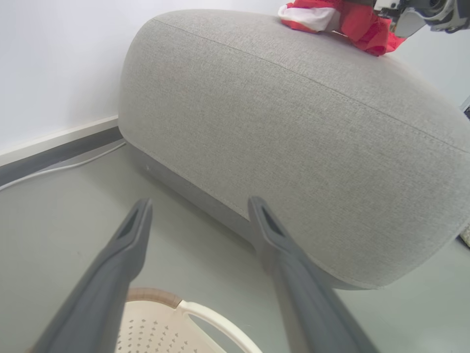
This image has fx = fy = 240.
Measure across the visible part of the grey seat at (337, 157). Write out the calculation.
Physical span: about 52.7 cm
Edge pixels: (130, 45), (463, 226)
Span in pixels = sqrt((463 - 130)^2 + (226 - 45)^2) = 379 px
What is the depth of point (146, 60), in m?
0.377
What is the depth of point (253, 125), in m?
0.317
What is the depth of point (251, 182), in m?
0.352
